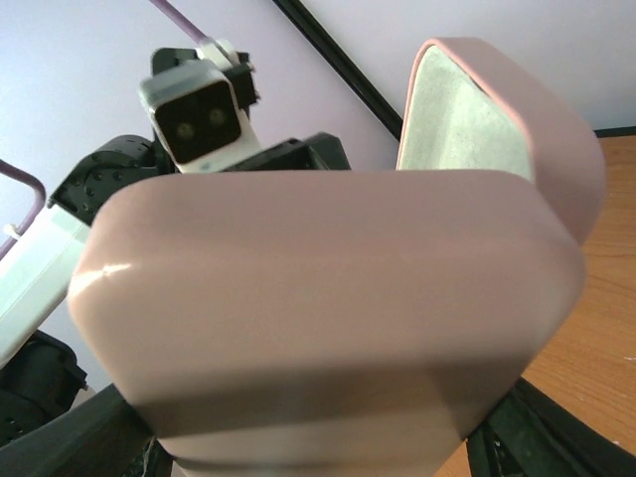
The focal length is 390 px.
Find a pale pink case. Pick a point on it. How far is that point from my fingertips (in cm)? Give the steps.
Where the fingertips would meet: at (323, 369), depth ≈ 9.6 cm
Pale pink case: at (294, 323), depth ≈ 5.0 cm
Ahead = object depth - fingertip depth = 5.0 - 9.6 = -4.6 cm
Right of the fingertips ≈ -0.4 cm
Down from the fingertips ≈ -2.1 cm
Straight-line distance = sqrt(ahead^2 + right^2 + down^2) = sqrt((-4.6)^2 + (-0.4)^2 + (-2.1)^2) = 5.1 cm
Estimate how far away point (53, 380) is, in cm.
37.7
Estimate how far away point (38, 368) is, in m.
0.38
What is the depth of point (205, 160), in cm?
22.4
